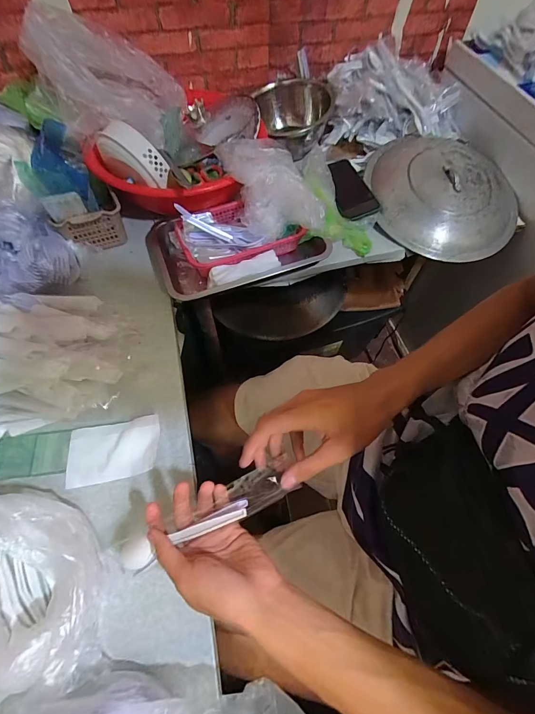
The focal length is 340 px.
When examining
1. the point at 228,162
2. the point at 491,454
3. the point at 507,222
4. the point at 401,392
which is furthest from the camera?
the point at 507,222

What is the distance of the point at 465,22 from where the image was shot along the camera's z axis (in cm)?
81.7

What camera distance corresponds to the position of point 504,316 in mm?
354

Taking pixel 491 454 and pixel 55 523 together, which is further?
pixel 55 523

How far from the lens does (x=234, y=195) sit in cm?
63.4

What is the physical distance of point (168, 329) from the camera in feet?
1.899

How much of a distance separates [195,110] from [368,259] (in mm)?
448

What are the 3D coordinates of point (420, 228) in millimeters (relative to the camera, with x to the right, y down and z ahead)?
(304, -255, 657)

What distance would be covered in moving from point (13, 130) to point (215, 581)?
80.0cm

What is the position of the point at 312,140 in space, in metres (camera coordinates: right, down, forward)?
(0.103, -0.495, 0.757)

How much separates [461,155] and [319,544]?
2.616 ft

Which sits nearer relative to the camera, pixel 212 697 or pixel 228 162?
pixel 212 697

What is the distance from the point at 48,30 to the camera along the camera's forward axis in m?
0.518

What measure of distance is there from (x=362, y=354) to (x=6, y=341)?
43.79 inches

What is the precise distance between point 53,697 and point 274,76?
1123 millimetres

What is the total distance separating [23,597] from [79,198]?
1.779ft

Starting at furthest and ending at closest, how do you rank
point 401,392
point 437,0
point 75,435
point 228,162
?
point 437,0
point 228,162
point 75,435
point 401,392

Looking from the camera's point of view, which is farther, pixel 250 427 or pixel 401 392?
pixel 250 427

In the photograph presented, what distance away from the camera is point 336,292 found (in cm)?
95.8

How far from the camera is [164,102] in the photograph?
2.270 ft

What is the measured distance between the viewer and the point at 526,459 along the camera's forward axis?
0.258 m

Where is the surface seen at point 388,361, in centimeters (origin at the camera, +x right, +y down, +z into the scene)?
(48.0, 1.4, 133.5)

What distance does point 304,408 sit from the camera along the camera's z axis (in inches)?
13.29
